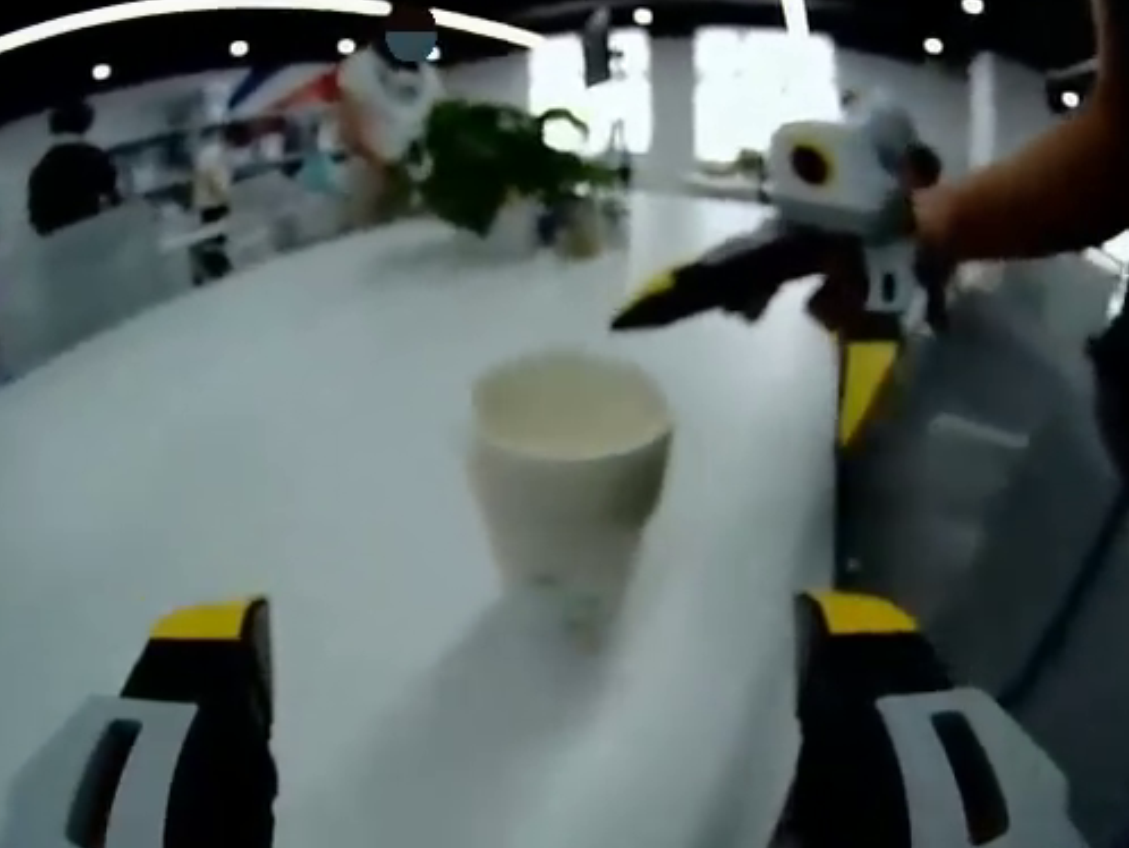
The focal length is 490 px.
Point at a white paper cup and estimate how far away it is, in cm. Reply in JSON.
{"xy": [574, 427], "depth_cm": 17.8}
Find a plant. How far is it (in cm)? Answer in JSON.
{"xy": [479, 157], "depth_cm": 69.7}
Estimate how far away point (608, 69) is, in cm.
171.1
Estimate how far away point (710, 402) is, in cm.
37.8
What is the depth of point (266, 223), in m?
2.358
